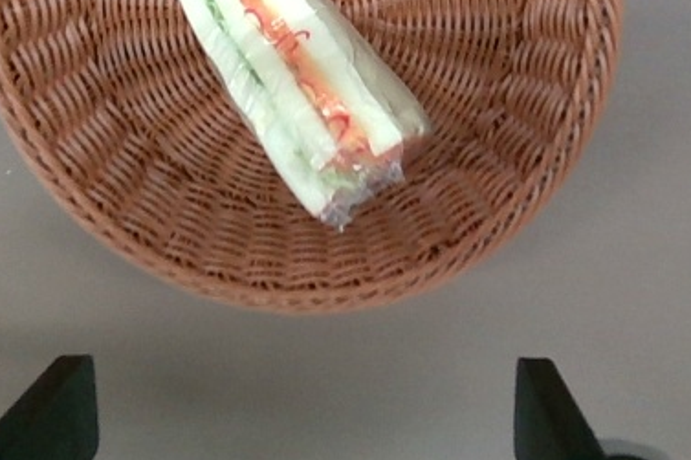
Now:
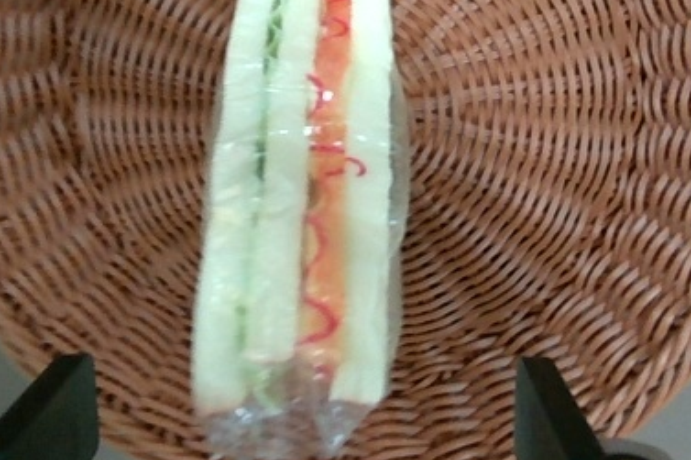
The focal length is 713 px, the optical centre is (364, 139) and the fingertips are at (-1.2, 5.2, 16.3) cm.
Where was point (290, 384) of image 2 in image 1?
[348, 163]
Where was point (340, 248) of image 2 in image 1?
[322, 78]
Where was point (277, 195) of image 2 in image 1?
[273, 82]
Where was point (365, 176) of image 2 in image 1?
[311, 36]
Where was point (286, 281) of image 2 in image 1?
[308, 118]
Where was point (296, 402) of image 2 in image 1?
[358, 169]
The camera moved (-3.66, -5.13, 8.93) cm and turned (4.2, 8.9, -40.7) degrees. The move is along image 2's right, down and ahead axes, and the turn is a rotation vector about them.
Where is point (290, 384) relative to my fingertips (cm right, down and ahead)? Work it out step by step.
In image 1: (348, 163)
Lens distortion: small
Without the rotation = (348, 163) rotated by (-4.2, -8.9, 40.7) degrees = (215, 157)
Disparity in y = 157 - 384 = -227 px
Pixels from centre = 157 - 139 = 18 px
Depth = (focal length × move down - pixels from centre × move ahead) / disparity = (713 × (-5.13) - 18 × 8.93) / (-227) = (-3657.69 - 160.74) / (-227) = -3818.43 / (-227) = 16.8 cm
Right of the camera = (x - centre x) × depth / focal length = (290 - 364) × 16.8 / 713 = -1.7 cm
Down from the camera = (y - centre y) × depth / focal length = (384 - 139) × 16.8 / 713 = 5.8 cm
Offset = (right, down, depth) - fingertips = (-1.7, 5.8, 16.8) - (-1.2, 5.2, 16.3) = (-0.5, 0.6, 0.5) cm
Would the fingertips close on that exact spot? yes
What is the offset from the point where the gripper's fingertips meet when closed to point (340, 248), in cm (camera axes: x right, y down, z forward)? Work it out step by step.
In image 1: (322, 78)
Lens distortion: small
Without the rotation = (322, 78) rotated by (-4.2, -8.9, 40.7) degrees = (252, 75)
Disparity in y = 75 - 248 = -173 px
Pixels from centre = 75 - 139 = -64 px
Depth = (focal length × move down - pixels from centre × move ahead) / disparity = (713 × (-5.13) - (-64) × 8.93) / (-173) = (-3657.69 - (-571.52)) / (-173) = -3086.17 / (-173) = 17.8 cm
Right of the camera = (x - centre x) × depth / focal length = (340 - 364) × 17.8 / 713 = -0.6 cm
Down from the camera = (y - centre y) × depth / focal length = (248 - 139) × 17.8 / 713 = 2.7 cm
Offset = (right, down, depth) - fingertips = (-0.6, 2.7, 17.8) - (-1.2, 5.2, 16.3) = (0.6, -2.5, 1.5) cm
Would the fingertips close on that exact spot? no
